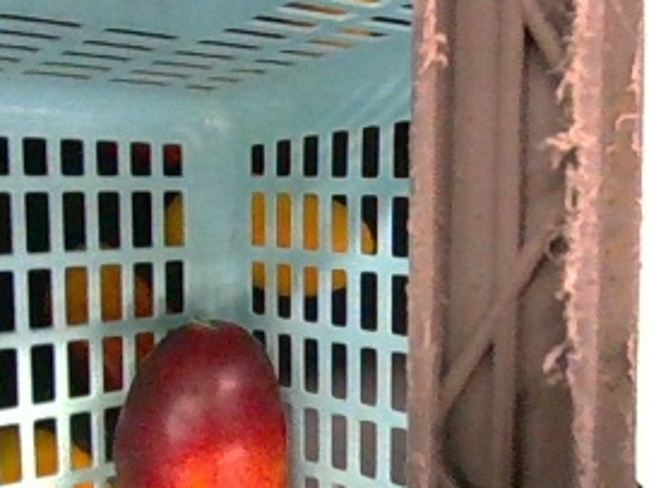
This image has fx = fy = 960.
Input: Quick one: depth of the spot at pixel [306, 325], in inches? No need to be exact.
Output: About 13 in
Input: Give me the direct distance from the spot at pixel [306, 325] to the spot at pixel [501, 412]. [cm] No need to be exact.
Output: About 27 cm
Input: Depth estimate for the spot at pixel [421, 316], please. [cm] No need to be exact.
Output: About 7 cm
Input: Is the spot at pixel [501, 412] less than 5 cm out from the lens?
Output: No
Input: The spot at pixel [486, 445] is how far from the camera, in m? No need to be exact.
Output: About 0.07 m
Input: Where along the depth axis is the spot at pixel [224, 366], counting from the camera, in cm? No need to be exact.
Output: About 33 cm
